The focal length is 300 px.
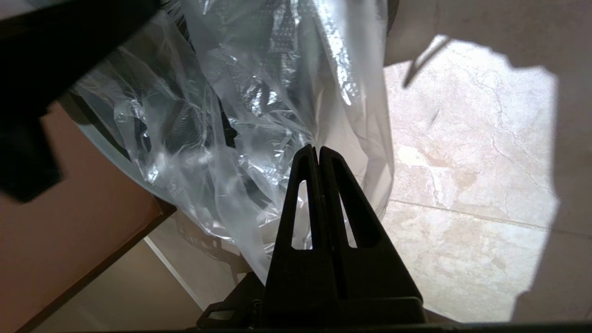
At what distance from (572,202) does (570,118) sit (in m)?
0.12

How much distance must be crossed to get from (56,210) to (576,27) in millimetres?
888

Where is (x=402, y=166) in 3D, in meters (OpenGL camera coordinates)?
(0.161, 0.002, -0.452)

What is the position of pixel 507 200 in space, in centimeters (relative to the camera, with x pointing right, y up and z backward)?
(28.8, -4.3, -40.2)

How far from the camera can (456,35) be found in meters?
0.33

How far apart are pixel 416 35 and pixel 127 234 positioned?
801 millimetres

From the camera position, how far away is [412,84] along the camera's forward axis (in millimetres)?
382

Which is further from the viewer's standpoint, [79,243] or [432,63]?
[79,243]

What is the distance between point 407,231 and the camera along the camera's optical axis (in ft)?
1.68

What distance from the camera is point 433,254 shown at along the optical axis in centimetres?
51.4

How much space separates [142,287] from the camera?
111.3cm

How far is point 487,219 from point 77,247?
82.8cm

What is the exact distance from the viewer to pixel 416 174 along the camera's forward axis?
44.7 centimetres

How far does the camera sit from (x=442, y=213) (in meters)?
0.46

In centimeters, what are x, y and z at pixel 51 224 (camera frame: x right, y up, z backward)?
(-52.1, -11.9, -63.2)

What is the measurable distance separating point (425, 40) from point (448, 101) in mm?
81

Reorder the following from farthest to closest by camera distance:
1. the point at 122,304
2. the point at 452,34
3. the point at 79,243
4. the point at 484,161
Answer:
the point at 122,304 > the point at 79,243 > the point at 484,161 > the point at 452,34

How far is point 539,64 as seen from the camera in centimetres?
30.8

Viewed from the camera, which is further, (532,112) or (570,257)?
(570,257)

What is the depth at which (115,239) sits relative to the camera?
0.76 metres

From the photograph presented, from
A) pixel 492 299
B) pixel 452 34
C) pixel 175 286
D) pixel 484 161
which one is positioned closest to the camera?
pixel 452 34

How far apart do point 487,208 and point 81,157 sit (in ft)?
2.60

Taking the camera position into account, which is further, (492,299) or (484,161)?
(492,299)
